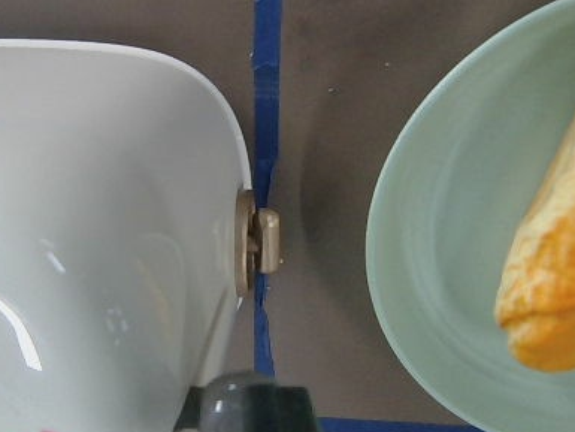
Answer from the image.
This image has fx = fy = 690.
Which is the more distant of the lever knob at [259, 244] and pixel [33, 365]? the lever knob at [259, 244]
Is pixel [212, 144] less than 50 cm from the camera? yes
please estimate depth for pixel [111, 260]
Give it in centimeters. 14.3 cm
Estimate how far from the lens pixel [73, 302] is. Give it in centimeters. 13.5 cm
